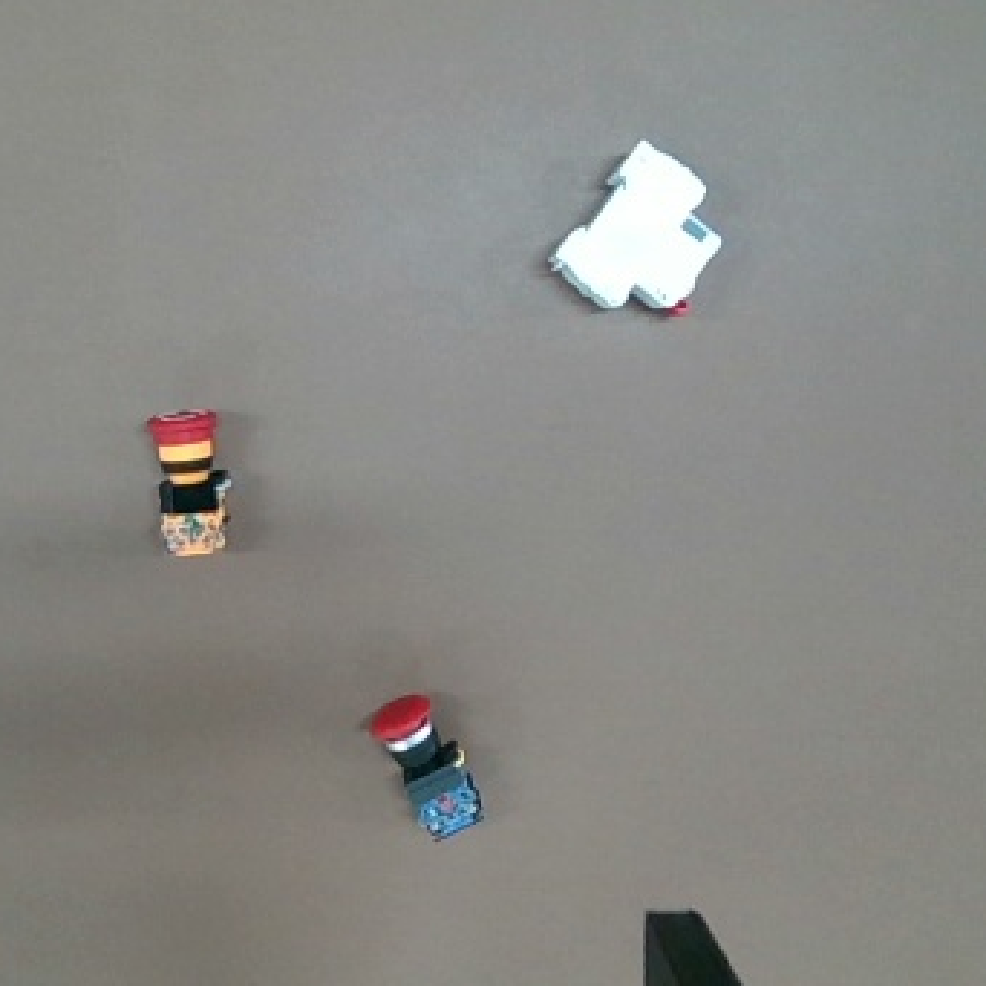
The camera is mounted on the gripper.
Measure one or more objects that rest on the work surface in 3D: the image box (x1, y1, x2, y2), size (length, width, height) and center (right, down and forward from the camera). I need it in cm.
toy figure with red hat: [369, 695, 484, 842], [8.1, 3.8, 3.3], [-3.7, 15.5, 64.0] cm

